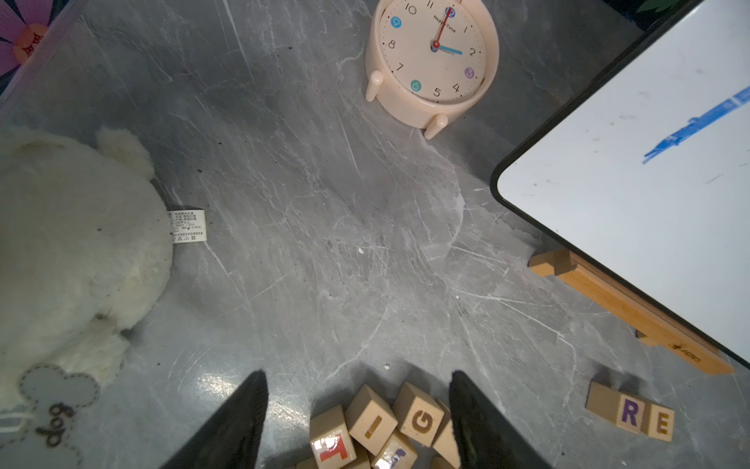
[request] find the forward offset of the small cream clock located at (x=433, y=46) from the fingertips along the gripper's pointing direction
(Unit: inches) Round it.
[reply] Something like 9 inches.
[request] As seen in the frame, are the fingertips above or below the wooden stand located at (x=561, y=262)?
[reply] In the frame, the fingertips are below the wooden stand located at (x=561, y=262).
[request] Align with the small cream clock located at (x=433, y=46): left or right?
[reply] Going by the photo, right.
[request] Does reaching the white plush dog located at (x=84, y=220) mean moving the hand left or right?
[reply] Left, judging by the image.
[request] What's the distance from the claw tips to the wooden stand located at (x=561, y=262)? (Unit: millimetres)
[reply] My estimate: 227 millimetres.
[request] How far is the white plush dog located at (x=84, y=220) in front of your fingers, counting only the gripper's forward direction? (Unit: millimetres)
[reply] Estimated 61 millimetres.
